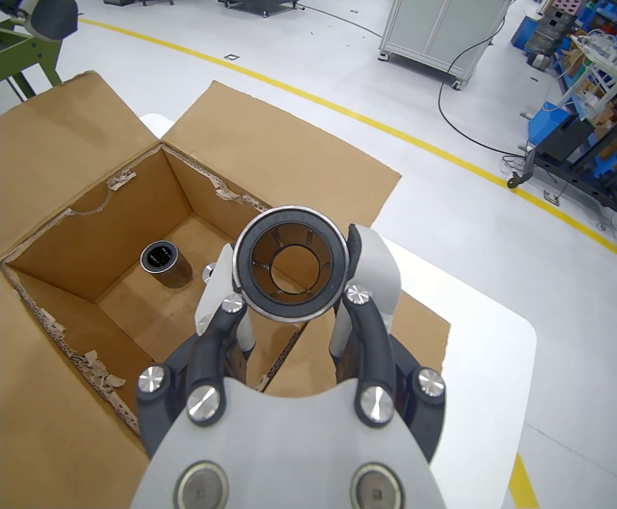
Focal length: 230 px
- Which of the spot at (184, 370) and the linear bearing at (260, 294) is at the greater distance from the camera?
= linear bearing at (260, 294)
- How far away from the viewer does the spot at (334, 117) sit, in cm?
= 173
- Quick one: the spot at (332, 495) nearer the lens than the spot at (225, 30)? Return a boolean.
= True
